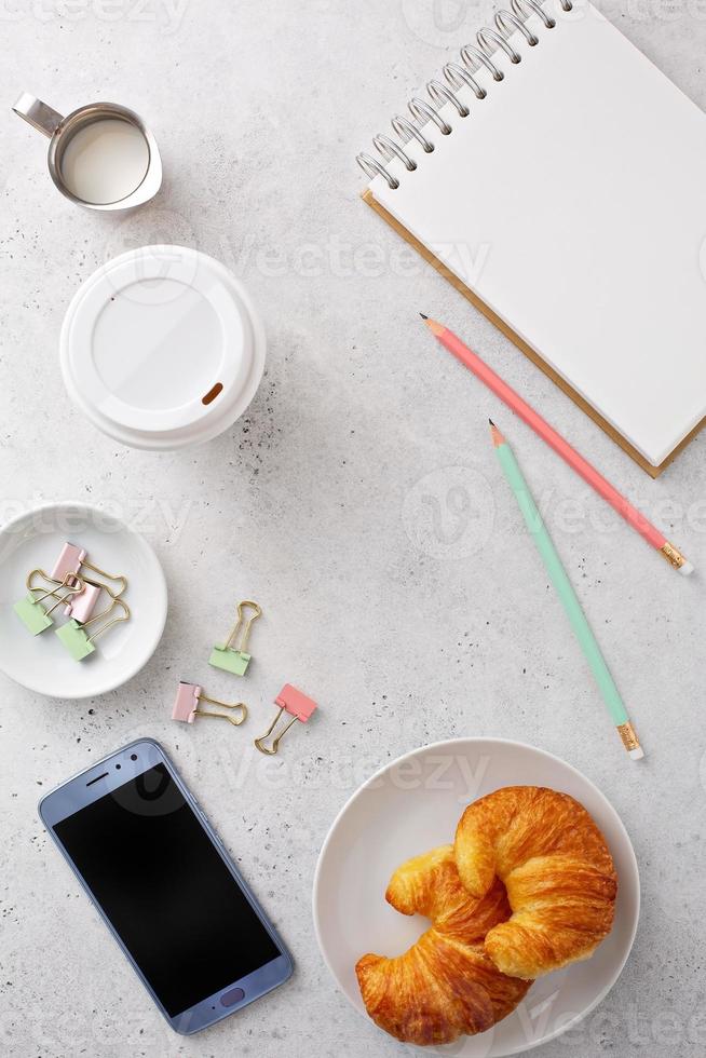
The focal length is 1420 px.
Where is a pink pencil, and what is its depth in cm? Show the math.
Pixel: (558, 446)
Edges: (422, 312), (692, 571)
Apparent span = sqrt((692 - 422)**2 + (571 - 312)**2) = 374 px
Physical span ~ 19.1 cm
Distance from the camera = focal length * physical span / apparent span = 1420 * 19.1 / 374 = 72.5 cm
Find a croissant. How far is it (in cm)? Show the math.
Pixel: (439, 958)
Edges: (433, 1042), (450, 845)
Apparent span = sqrt((450 - 433)**2 + (1042 - 845)**2) = 198 px
Physical span ~ 9.3 cm
Distance from the camera = focal length * physical span / apparent span = 1420 * 9.3 / 198 = 66.7 cm
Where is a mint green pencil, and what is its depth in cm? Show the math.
Pixel: (566, 594)
Edges: (491, 422), (637, 759)
Apparent span = sqrt((637 - 491)**2 + (759 - 422)**2) = 367 px
Physical span ~ 18.8 cm
Distance from the camera = focal length * physical span / apparent span = 1420 * 18.8 / 367 = 72.7 cm
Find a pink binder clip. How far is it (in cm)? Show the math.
Pixel: (82, 564)
Edges: (59, 556), (120, 595)
Apparent span = sqrt((120 - 59)**2 + (595 - 556)**2) = 72 px
Physical span ~ 3.7 cm
Distance from the camera = focal length * physical span / apparent span = 1420 * 3.7 / 72 = 73.0 cm
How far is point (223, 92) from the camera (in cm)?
74.3
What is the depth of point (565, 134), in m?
0.720
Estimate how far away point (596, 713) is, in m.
0.733
